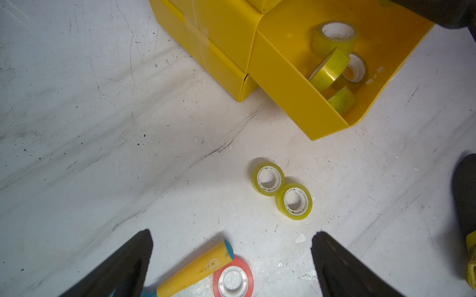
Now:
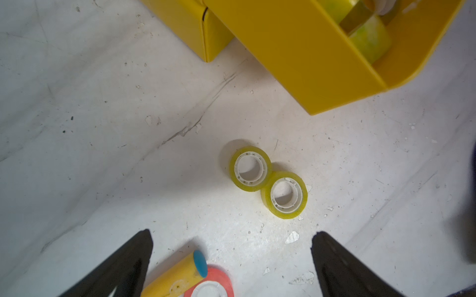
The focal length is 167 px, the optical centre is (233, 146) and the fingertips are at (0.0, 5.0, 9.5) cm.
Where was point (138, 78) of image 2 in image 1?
[191, 111]
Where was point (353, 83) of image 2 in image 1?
[332, 123]
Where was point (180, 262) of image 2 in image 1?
[212, 248]
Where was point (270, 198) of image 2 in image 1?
[283, 203]
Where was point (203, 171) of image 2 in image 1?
[233, 179]
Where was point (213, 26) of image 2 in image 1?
[248, 83]
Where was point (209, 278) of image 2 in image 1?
[234, 264]
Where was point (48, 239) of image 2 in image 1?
[118, 221]
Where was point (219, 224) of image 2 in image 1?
[243, 221]
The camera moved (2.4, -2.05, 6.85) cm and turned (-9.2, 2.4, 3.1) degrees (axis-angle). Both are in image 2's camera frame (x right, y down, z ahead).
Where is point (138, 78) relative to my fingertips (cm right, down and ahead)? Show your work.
Same point in image 1: (191, 111)
Lens distortion: small
Without the rotation = (191, 111) rotated by (9.2, -2.4, -3.1) degrees = (179, 84)
Parallax in x = 179 - 138 = 41 px
Pixels from centre = 179 - 233 = -54 px
Depth = (focal length * move right - pixels from centre * move ahead) / parallax = (167 * 2.4 - (-54) * 6.85) / 41 = (400.8 - (-369.9)) / 41 = 770.7 / 41 = 18.8 cm
Right of the camera ~ -10.7 cm
Down from the camera ~ -7.1 cm
Offset = (right, down, depth) - fingertips = (-10.7, -7.1, 18.8) - (0.0, 5.0, 9.5) = (-10.7, -12.1, 9.3) cm
Between the fingers? no
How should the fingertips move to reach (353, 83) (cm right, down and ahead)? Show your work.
Same point in image 1: (332, 123)
Lens distortion: small
Without the rotation = (332, 123) rotated by (9.2, -2.4, -3.1) degrees = (324, 90)
Parallax in x = 324 - 353 = -29 px
Pixels from centre = 324 - 233 = 91 px
Depth = (focal length * move right - pixels from centre * move ahead) / parallax = (167 * 2.4 - 91 * 6.85) / (-29) = (400.8 - 623.35) / (-29) = -222.55 / (-29) = 7.7 cm
Right of the camera ~ 5.5 cm
Down from the camera ~ -2.7 cm
Offset = (right, down, depth) - fingertips = (5.5, -2.7, 7.7) - (0.0, 5.0, 9.5) = (5.5, -7.7, -1.8) cm
Between the fingers? no
